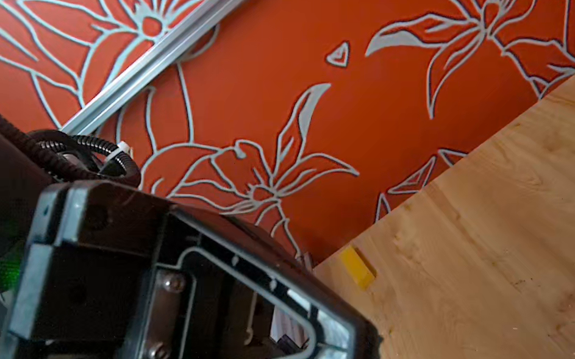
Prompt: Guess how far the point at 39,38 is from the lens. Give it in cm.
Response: 62.4 centimeters.

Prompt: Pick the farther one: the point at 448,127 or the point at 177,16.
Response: The point at 448,127.

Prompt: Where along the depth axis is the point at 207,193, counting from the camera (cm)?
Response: 74.1 centimeters.

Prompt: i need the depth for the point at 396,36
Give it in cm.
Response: 66.6 centimeters.

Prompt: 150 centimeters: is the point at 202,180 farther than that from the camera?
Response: No.

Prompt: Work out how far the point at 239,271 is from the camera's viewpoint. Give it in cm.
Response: 12.9 centimeters.

